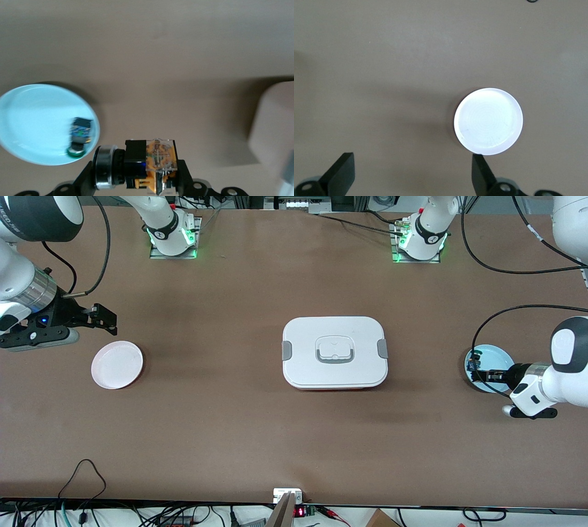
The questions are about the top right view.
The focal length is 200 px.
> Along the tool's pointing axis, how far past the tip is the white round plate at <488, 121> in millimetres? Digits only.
376
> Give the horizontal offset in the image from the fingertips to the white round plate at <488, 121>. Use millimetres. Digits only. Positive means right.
179
